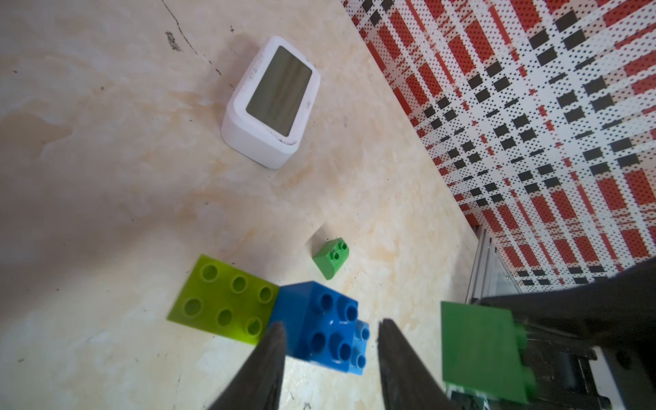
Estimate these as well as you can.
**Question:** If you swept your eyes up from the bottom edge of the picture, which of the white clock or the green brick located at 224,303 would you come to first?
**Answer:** the green brick

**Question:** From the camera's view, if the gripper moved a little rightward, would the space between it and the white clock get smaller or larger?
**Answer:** larger

